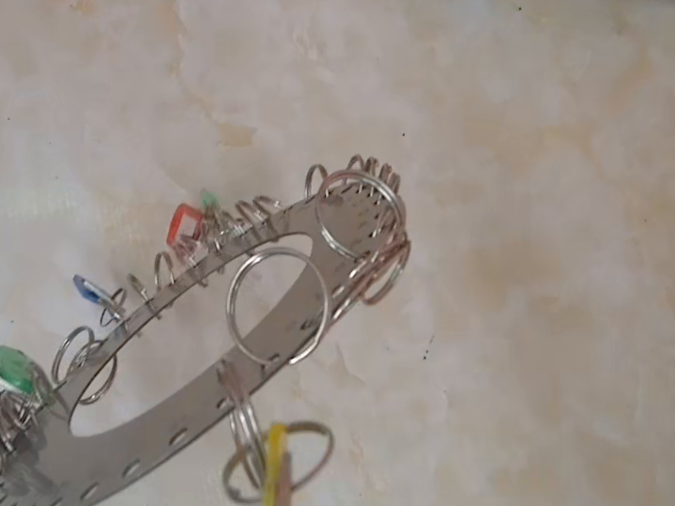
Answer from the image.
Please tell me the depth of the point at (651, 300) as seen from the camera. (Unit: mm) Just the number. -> 414
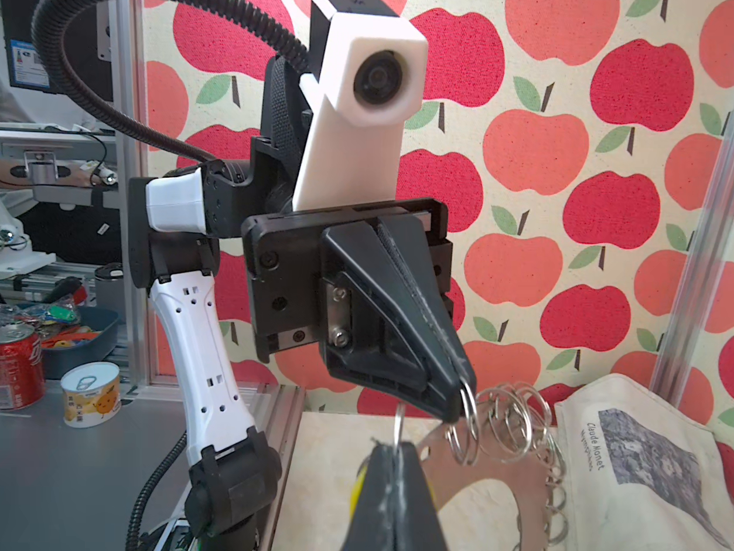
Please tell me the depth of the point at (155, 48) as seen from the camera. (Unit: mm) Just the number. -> 615
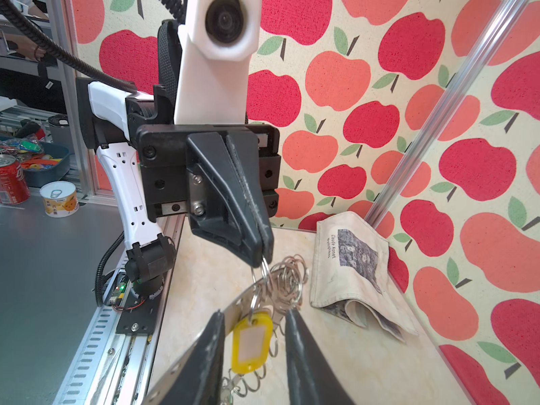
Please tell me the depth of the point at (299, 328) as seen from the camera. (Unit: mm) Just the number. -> 82
